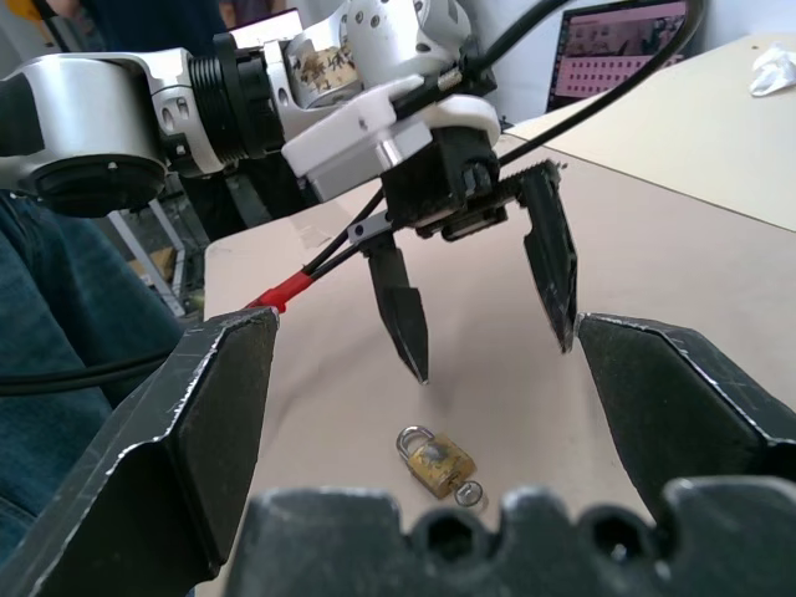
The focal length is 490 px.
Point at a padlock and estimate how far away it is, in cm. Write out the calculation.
Pixel: (438, 462)
Edges: (422, 484), (459, 447)
Size in pixels = sqrt((459 - 422)^2 + (484 - 447)^2) = 52 px
Real size ≈ 2.3 cm
Distance from the camera = focal length * real size / size in pixels = 490 * 2.3 / 52 = 21.7 cm
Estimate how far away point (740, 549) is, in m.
0.047
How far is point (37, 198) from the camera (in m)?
0.224
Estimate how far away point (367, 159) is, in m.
0.163
